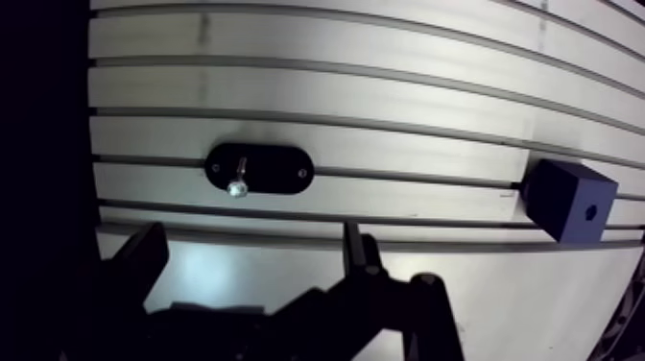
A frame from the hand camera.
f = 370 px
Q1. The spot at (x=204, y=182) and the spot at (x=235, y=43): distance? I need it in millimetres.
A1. 138

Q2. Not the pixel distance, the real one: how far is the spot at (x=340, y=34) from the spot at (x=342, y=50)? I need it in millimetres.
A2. 15

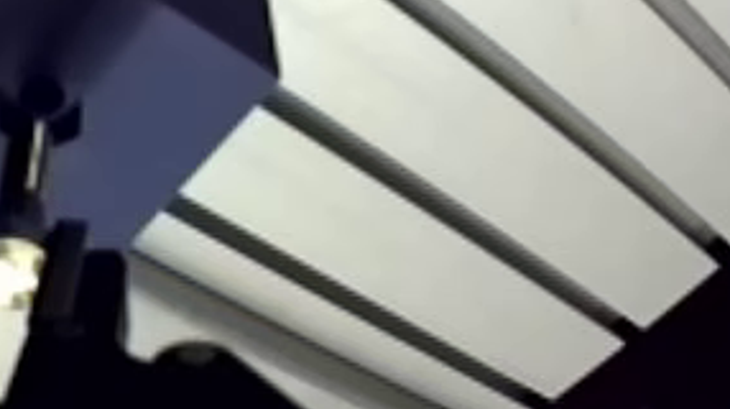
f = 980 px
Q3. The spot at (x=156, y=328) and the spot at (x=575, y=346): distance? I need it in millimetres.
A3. 165

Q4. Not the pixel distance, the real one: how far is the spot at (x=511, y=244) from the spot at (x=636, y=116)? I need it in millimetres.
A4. 68

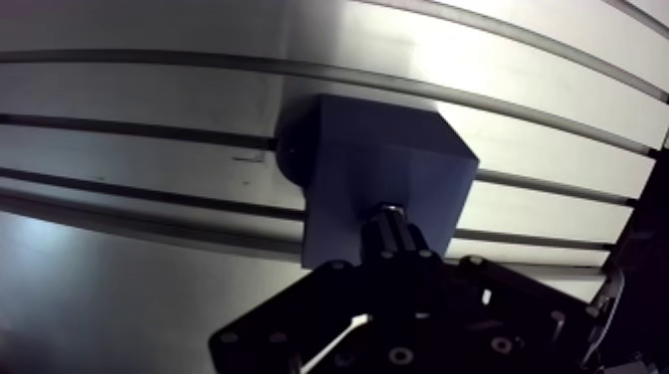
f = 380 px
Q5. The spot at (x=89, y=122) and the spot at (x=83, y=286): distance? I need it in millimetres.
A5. 157

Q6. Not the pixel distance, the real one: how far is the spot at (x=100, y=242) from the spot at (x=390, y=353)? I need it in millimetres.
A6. 265

